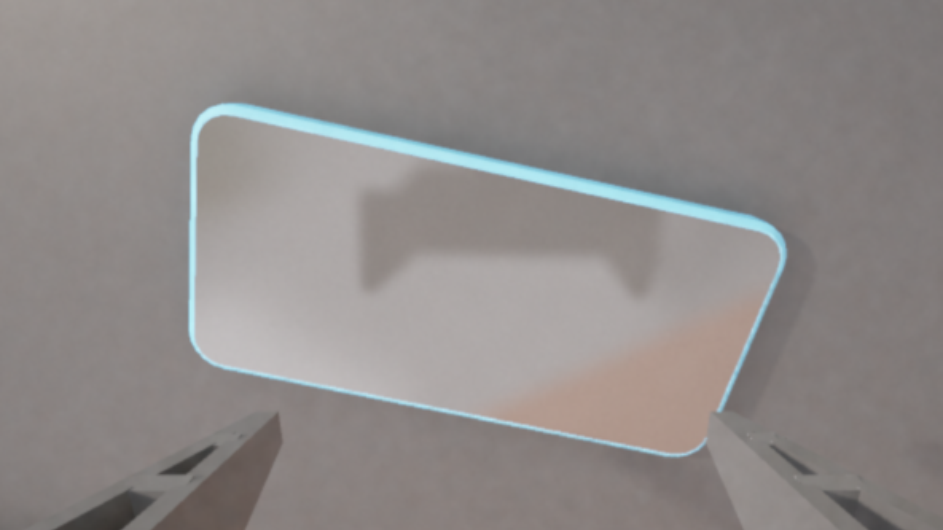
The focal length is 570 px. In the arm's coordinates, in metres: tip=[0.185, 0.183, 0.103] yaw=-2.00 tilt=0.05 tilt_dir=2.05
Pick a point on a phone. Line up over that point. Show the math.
Phone: at (469, 282)
Spot straight below the gripper: (498, 338)
Gap right in the image: about -0.007 m
Gap up in the image: about 0.015 m
Image right, in the arm's axes = (cos(yaw), sin(yaw)) = (cos(-2.00), sin(-2.00)) = (-0.416, -0.909)
Image up, in the arm's axes = (-sin(yaw), cos(yaw)) = (0.909, -0.416)
Move = gap right * image right + gap up * image up = -0.007 * (-0.416, -0.909) + 0.015 * (0.909, -0.416) = (0.017, 0.000) m
Target = tip + move = (0.185, 0.183) + (0.017, 0.000) = (0.202, 0.183) m
Distance to move = sqrt(0.017^2 + 0.000^2) = 0.017 m
Already lined up (within 0.02 m)? 0.017 < 0.02, so yes
